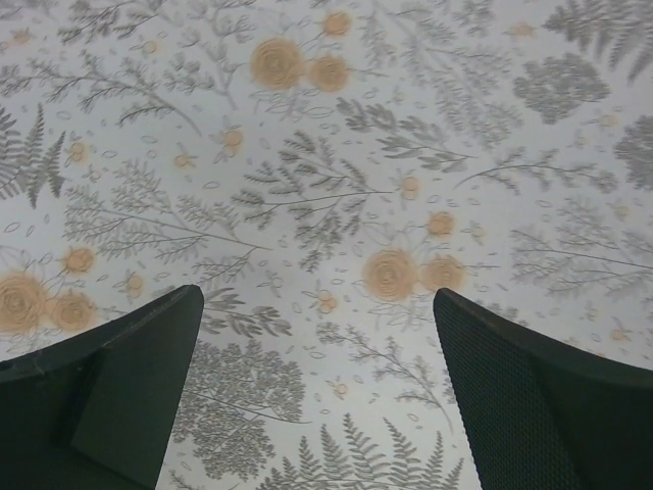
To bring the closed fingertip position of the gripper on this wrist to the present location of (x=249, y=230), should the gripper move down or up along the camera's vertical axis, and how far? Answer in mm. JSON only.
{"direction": "up", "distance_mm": 32}

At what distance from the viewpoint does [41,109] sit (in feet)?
0.975

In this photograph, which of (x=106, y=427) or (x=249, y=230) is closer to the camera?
(x=106, y=427)

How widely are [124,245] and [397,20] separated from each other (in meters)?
0.269

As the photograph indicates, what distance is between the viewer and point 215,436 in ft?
0.981

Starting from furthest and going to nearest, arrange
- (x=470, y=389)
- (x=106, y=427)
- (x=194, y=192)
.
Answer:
(x=194, y=192)
(x=470, y=389)
(x=106, y=427)

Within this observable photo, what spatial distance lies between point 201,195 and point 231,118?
62 millimetres

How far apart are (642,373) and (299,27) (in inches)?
12.17

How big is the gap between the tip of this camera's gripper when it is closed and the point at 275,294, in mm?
156

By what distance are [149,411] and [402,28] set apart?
312mm

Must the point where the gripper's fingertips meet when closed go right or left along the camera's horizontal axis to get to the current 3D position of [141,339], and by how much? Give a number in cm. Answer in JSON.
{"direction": "left", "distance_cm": 4.4}

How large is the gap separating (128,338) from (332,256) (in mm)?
216

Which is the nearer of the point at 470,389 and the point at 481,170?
the point at 470,389

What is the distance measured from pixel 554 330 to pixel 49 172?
40.4 centimetres

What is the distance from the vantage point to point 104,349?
0.283 ft

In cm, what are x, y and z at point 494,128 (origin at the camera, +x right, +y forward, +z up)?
(13.6, 30.7, 9.3)

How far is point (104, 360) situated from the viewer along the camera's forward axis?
0.084 meters

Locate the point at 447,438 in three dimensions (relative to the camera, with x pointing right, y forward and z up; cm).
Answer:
(9.9, 30.4, -14.5)

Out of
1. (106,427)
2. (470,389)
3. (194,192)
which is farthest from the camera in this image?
(194,192)

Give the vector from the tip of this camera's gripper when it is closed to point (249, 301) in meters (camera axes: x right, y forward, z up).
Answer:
(-0.050, 0.151, -0.022)

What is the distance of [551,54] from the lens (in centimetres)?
30.9

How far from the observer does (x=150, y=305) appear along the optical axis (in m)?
0.121

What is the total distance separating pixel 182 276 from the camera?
29.9cm

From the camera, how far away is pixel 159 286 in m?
0.299

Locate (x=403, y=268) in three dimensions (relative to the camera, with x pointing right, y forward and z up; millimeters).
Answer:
(65, 304, -15)

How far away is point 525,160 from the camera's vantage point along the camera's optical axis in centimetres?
30.8
